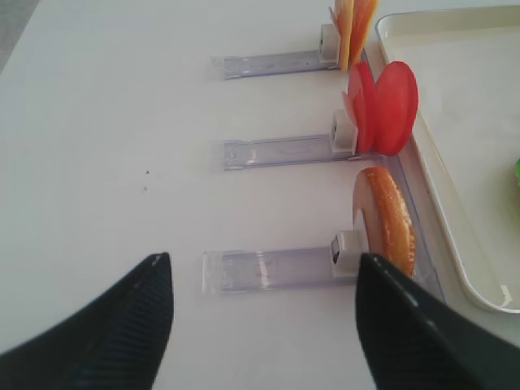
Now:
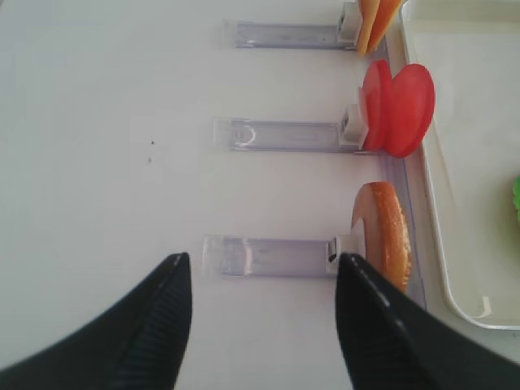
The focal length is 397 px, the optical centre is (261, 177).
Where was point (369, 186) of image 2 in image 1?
[362, 173]
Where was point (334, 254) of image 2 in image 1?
[337, 252]
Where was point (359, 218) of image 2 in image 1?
[358, 210]
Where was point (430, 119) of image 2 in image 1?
[416, 108]
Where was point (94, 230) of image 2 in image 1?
[91, 260]
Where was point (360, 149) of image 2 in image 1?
[353, 154]
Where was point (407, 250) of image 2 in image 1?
[408, 223]
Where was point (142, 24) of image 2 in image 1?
[134, 70]
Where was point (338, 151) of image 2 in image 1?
[332, 159]
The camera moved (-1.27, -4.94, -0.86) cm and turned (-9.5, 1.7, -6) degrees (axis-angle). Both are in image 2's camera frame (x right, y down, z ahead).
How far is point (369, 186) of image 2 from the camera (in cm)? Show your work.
Match in image 1: (362, 173)
Lens distortion: small
Corrected for the turn = (362, 173) rotated by (9.5, -1.7, 6) degrees = (354, 117)
Disparity in y = 117 - 186 = -69 px
Pixels from centre = 117 - 177 = -60 px
Depth = (focal length · move down - pixels from centre · move ahead) / disparity = (397 · (-4.94) - (-60) · (-0.86)) / (-69) = (-1961.18 - 51.6) / (-69) = -2012.78 / (-69) = 29.2 cm
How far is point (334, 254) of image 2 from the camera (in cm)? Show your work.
Match in image 1: (337, 252)
Lens distortion: small
Corrected for the turn = (337, 252) rotated by (9.5, -1.7, 6) degrees = (319, 192)
Disparity in y = 192 - 254 = -62 px
Pixels from centre = 192 - 177 = 15 px
Depth = (focal length · move down - pixels from centre · move ahead) / disparity = (397 · (-4.94) - 15 · (-0.86)) / (-62) = (-1961.18 - (-12.9)) / (-62) = -1948.28 / (-62) = 31.4 cm
